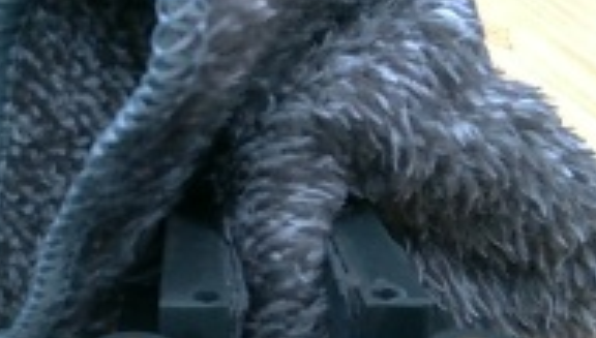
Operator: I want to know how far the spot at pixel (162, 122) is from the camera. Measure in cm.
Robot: 7.8 centimetres
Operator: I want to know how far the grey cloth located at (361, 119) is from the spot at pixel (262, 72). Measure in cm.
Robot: 1.4 centimetres
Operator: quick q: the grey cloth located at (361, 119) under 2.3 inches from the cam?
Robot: no
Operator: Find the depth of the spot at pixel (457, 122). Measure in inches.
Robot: 3.8 inches
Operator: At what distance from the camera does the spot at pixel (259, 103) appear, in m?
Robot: 0.091 metres
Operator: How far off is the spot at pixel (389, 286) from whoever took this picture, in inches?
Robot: 3.1 inches
